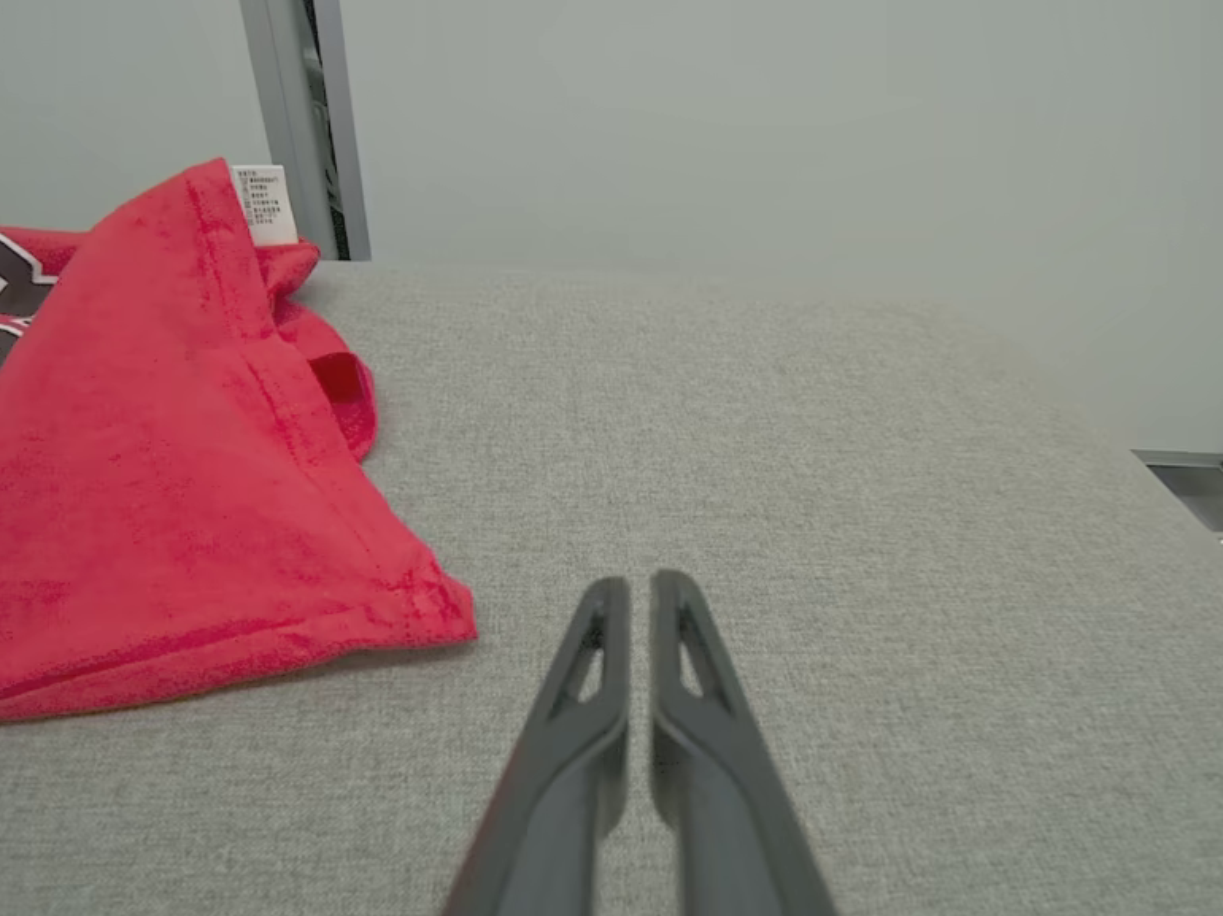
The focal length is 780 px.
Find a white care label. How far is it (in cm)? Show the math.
Pixel: (258, 177)
Edge pixels: (256, 165), (274, 245)
Size in pixels = √((274 - 256)² + (245 - 165)²) = 82 px
Real size ≈ 3.2 cm
Depth = focal length × real size / size in pixels = 780 × 3.2 / 82 = 30.4 cm
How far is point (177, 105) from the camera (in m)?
0.58
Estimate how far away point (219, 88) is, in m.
0.58
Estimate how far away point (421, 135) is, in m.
0.62
